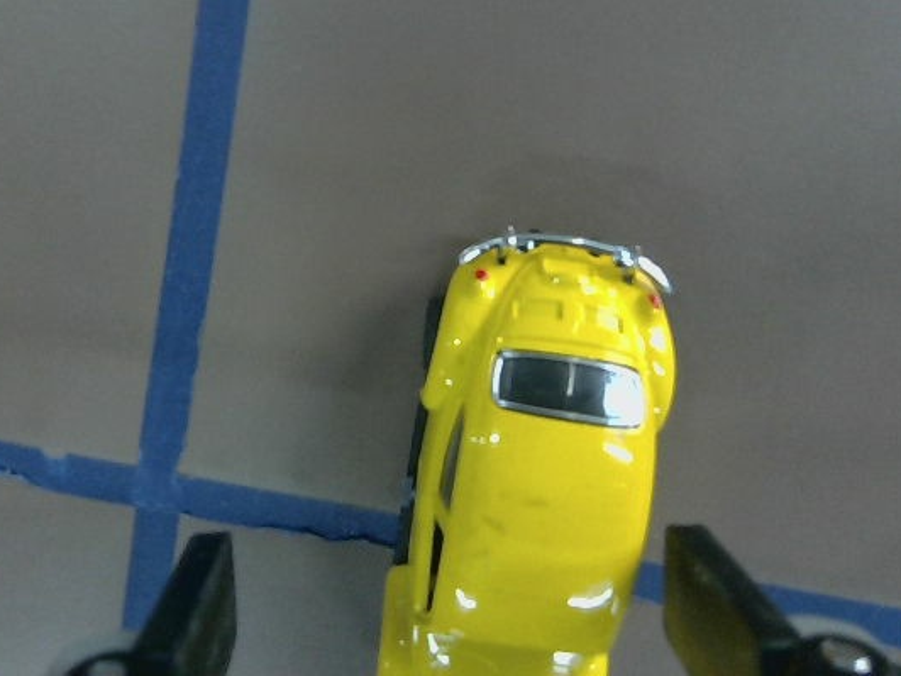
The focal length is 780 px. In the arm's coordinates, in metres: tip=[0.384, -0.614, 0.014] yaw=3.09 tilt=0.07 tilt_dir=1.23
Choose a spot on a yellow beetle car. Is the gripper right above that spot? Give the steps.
Yellow beetle car: at (546, 397)
Where the gripper would land: (445, 558)
Error right in the picture ≈ 0.017 m
Error up in the picture ≈ 0.039 m
Picture right, in the arm's axes = (cos(yaw), sin(yaw)) = (cos(3.09), sin(3.09)) = (-0.999, 0.052)
Picture up, in the arm's axes = (-sin(yaw), cos(yaw)) = (-0.052, -0.999)
Move = error right × picture right + error up × picture up = 0.017 × (-0.999, 0.052) + 0.039 × (-0.052, -0.999) = (-0.019, -0.038) m
New position = tip + move = (0.384, -0.614) + (-0.019, -0.038) = (0.365, -0.652) m
Length of the move = √((-0.019)² + (-0.038)²) = 0.042 m
Lined up (within 0.02 m)? 0.042 ≥ 0.02, so no
